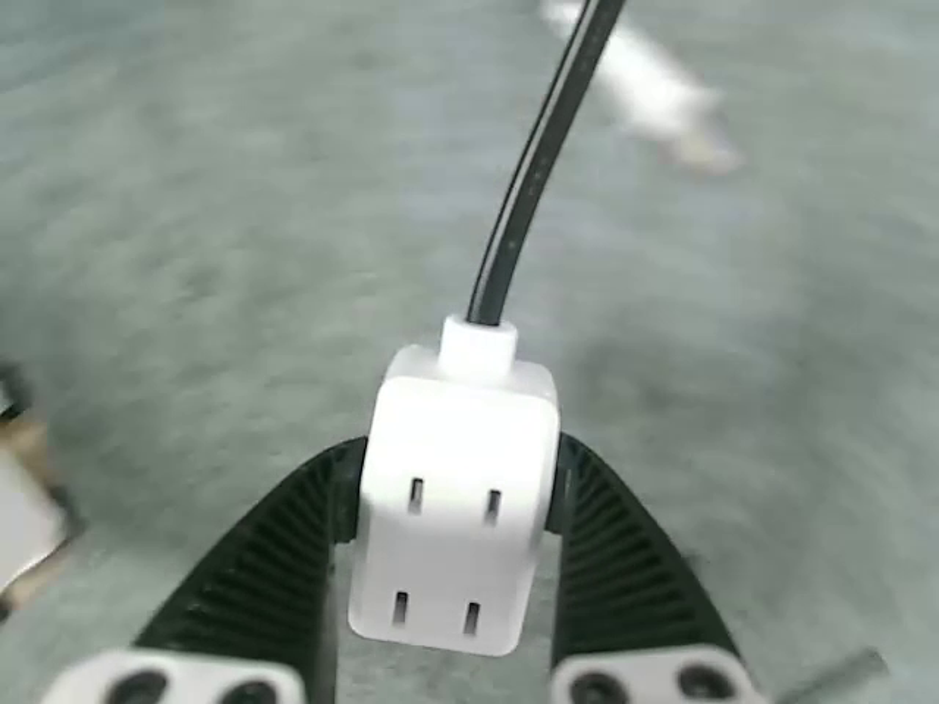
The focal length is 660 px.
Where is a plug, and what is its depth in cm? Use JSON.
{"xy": [461, 455], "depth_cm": 11.2}
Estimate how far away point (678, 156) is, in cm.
19.6
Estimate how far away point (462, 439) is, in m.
0.111
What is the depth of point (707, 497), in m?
0.247
